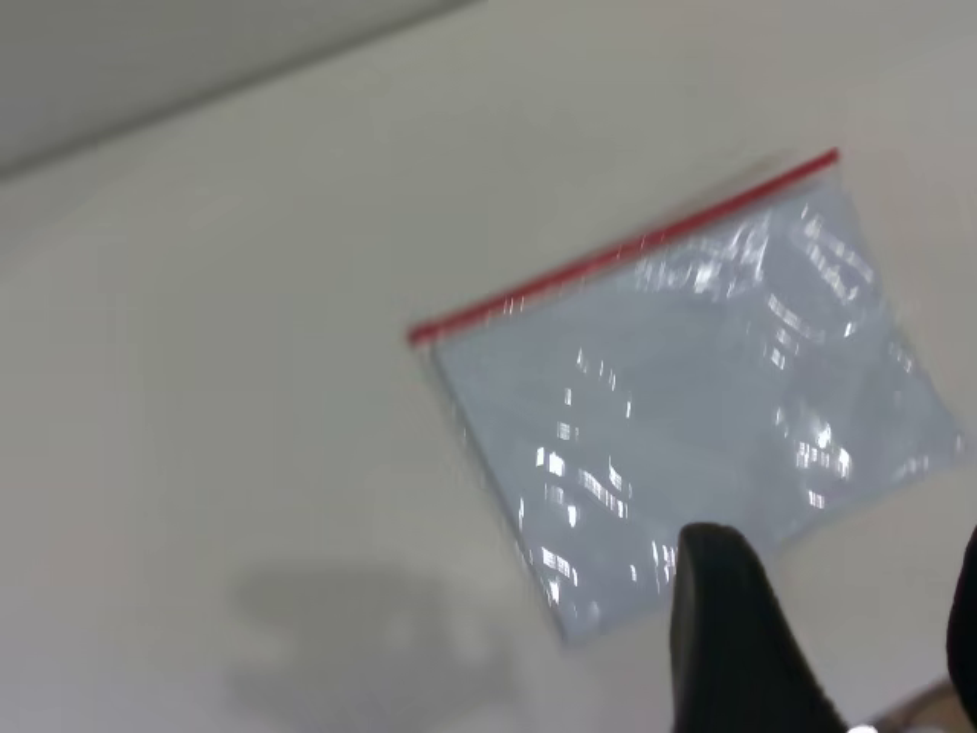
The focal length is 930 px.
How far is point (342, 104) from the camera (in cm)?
56.6
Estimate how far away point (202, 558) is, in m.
0.508
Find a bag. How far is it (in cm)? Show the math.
Position in the image: (687, 397)
Edge pixels: (490, 487), (887, 305)
Size in the image = √((887 - 490)² + (487 - 305)²) = 437 px
True size ≈ 27.6 cm
Distance from the camera = focal length · true size / size in the image = 930 · 27.6 / 437 = 58.7 cm
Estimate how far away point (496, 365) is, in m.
0.547
